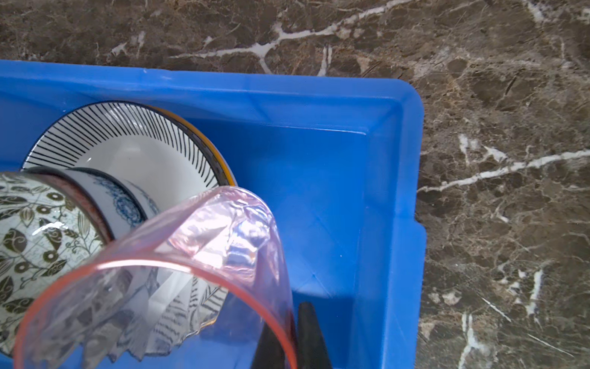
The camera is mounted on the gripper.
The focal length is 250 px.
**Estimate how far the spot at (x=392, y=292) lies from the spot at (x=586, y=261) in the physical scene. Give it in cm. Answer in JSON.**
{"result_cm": 21.3}

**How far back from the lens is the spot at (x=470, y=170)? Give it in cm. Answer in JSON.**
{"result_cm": 23.6}

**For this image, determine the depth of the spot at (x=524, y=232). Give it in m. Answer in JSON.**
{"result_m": 0.232}

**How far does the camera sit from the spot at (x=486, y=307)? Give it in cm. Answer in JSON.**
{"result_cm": 23.9}

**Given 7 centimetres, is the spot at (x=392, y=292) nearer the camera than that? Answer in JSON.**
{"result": false}

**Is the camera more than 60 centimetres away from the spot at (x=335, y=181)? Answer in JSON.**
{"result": false}

